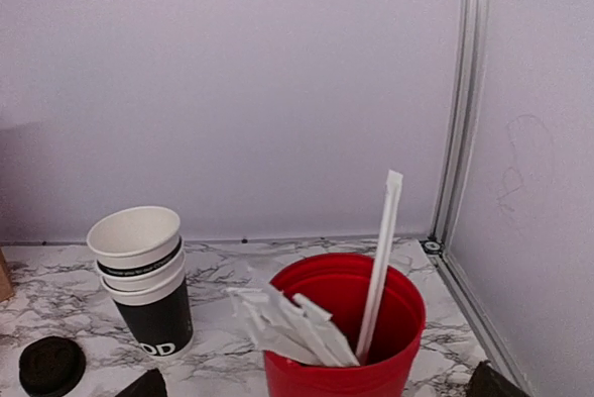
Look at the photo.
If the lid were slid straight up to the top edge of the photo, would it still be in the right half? no
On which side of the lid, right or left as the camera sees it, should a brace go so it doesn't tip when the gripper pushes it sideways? left
